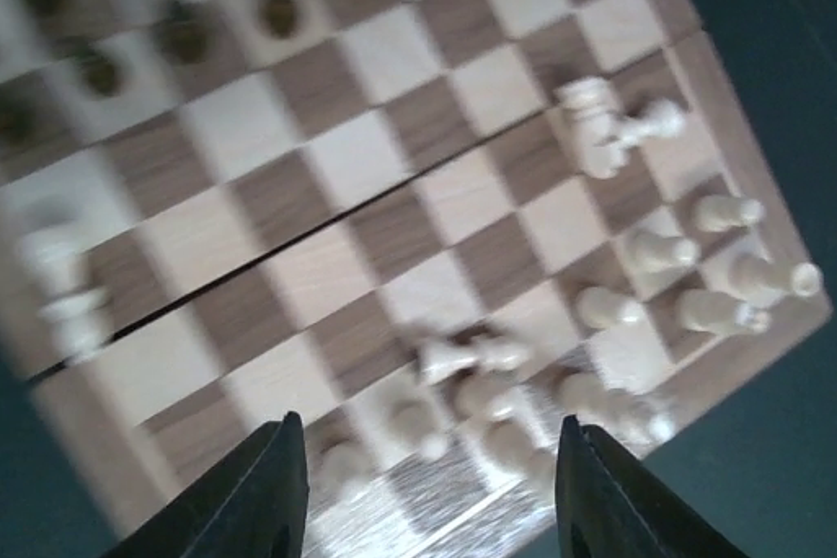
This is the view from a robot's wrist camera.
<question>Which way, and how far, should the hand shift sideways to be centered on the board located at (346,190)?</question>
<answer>About 3 cm to the left, I think.</answer>
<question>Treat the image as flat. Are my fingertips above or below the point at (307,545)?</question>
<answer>In the image, the fingertips are above the point at (307,545).</answer>
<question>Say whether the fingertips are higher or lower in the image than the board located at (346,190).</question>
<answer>In the image, the fingertips appear lower than the board located at (346,190).</answer>
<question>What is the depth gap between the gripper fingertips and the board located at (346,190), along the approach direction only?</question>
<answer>The board located at (346,190) is 14 cm ahead.</answer>
